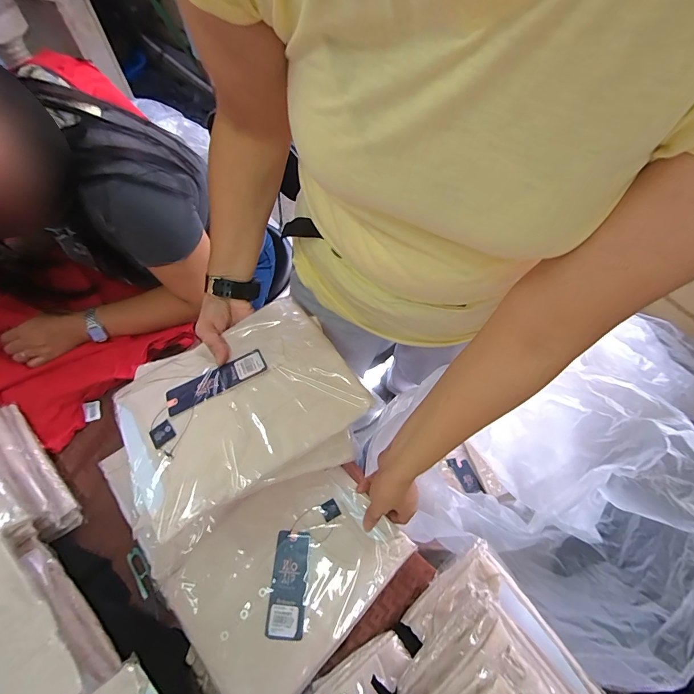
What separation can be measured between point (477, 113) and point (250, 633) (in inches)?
23.00

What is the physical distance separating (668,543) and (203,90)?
109.90 inches

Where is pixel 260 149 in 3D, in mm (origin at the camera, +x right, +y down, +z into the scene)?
(-92, -210, 389)

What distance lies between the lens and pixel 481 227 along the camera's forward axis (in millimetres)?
262

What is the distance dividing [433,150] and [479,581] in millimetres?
476

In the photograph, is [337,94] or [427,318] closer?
[337,94]

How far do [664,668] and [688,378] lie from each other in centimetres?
79.7

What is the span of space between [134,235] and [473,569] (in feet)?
2.151

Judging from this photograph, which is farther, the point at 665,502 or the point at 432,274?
the point at 665,502

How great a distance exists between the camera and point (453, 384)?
39.2cm

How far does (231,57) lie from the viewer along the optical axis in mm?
258

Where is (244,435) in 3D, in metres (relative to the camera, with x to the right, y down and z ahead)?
(-0.111, 0.095, 0.397)

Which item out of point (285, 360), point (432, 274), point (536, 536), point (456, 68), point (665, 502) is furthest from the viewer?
point (536, 536)

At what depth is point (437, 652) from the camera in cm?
36.9

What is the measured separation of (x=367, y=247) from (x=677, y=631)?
0.723 meters

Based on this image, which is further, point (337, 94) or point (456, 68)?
point (337, 94)

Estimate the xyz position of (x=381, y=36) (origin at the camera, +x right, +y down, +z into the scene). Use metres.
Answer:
(0.018, -0.162, 0.191)

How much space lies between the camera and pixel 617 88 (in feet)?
0.561

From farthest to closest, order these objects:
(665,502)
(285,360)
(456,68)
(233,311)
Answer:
(665,502) > (233,311) > (285,360) > (456,68)

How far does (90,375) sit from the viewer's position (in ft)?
2.072

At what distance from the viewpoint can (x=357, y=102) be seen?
219mm

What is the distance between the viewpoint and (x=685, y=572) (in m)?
0.591

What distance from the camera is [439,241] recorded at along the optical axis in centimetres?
31.4
